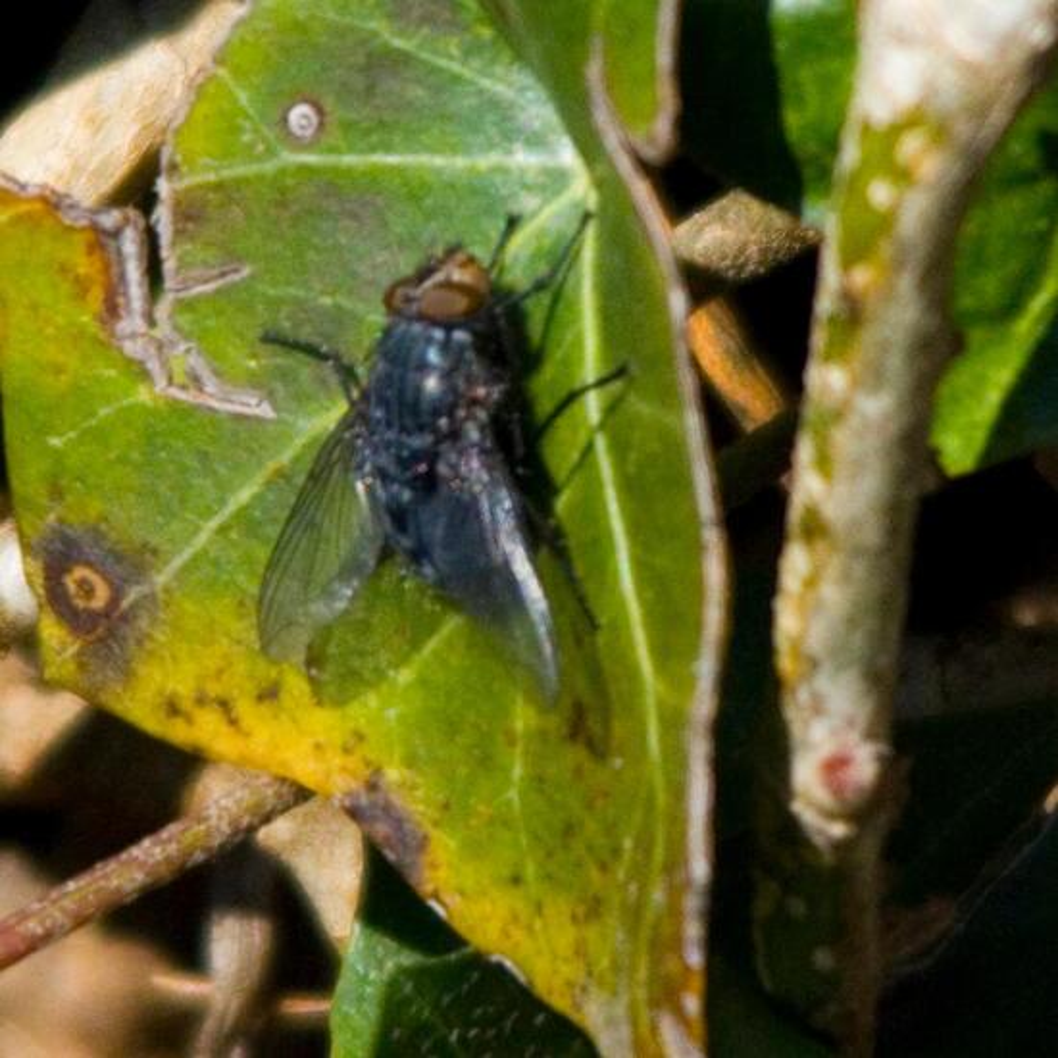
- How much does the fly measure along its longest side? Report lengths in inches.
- 0.6 inches
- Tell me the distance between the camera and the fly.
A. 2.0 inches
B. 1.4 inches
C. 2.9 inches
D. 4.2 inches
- D.
